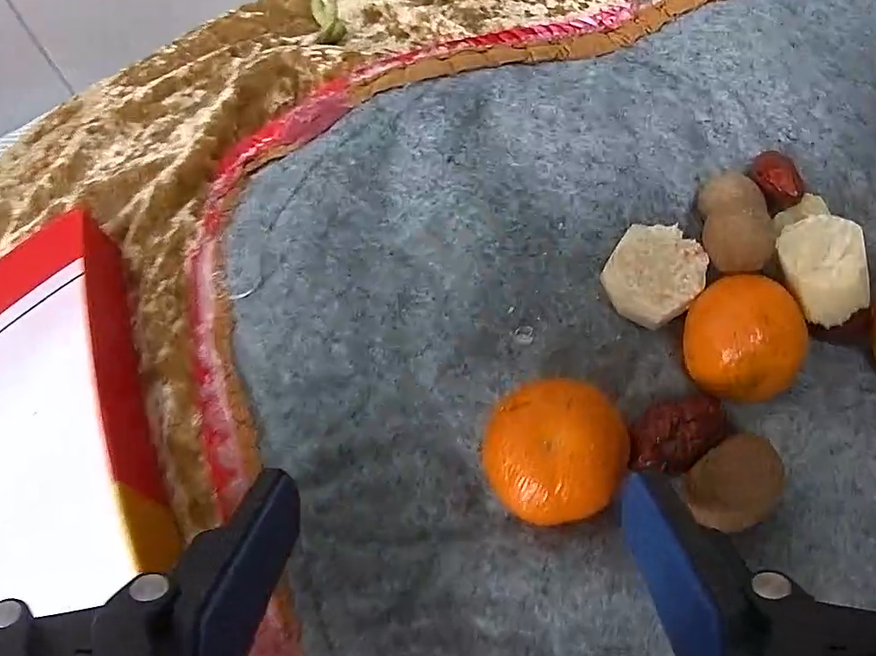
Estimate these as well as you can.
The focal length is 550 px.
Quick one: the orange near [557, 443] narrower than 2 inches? yes
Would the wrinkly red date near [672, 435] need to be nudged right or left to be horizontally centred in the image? left
